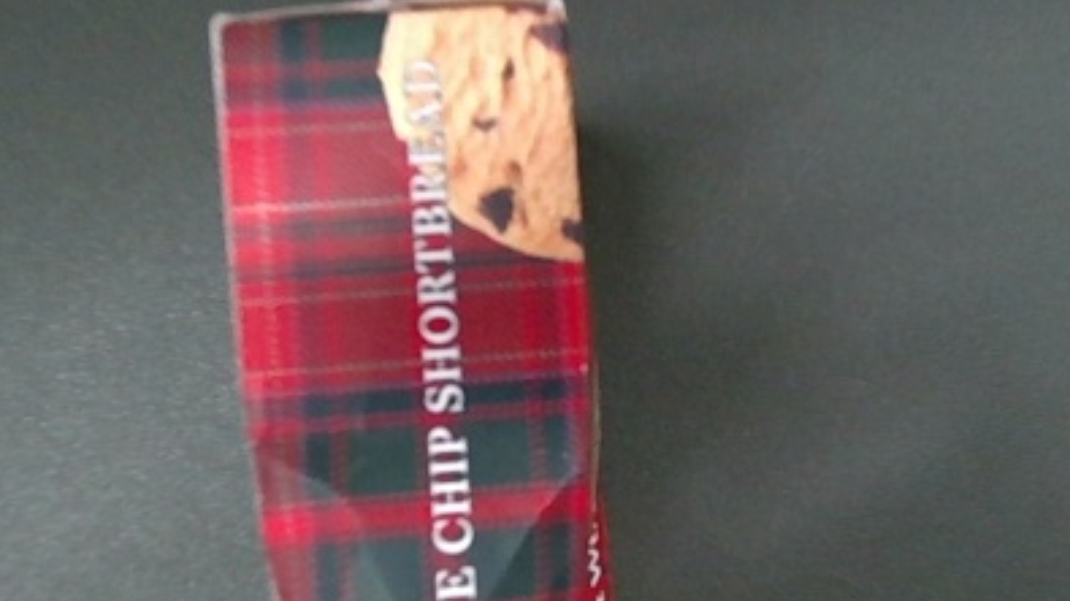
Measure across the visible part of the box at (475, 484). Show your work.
Actual size ≈ 4.0 cm
Opposite edges: (258, 506), (598, 473)
Size in the image = √((598 − 258)² + (506 − 473)²) = 342 px
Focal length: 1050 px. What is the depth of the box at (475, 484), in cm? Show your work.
Distance from the camera = focal length × actual size ÷ size in the image = 1050 × 4.0 ÷ 342 = 12.3 cm
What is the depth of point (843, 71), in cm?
22.6
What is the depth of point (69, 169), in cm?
20.4
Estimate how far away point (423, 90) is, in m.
0.121
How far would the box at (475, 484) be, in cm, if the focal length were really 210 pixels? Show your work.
Distance from the camera = focal length × actual size ÷ size in the image = 210 × 4.0 ÷ 342 = 2.5 cm
